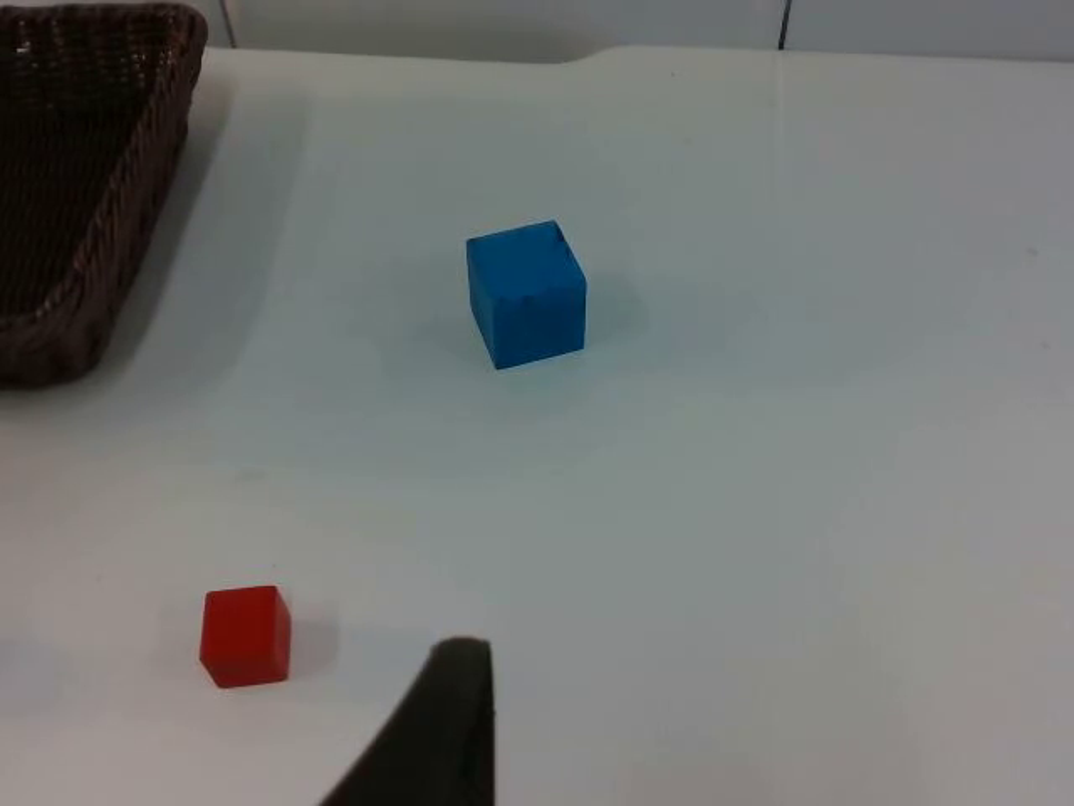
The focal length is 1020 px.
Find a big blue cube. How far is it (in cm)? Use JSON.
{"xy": [524, 294], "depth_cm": 49.4}
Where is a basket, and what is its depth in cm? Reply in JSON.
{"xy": [76, 187], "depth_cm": 62.6}
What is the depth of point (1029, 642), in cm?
42.3
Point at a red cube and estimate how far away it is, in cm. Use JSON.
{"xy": [245, 635], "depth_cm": 40.0}
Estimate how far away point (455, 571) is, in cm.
45.2
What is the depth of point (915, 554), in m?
0.452
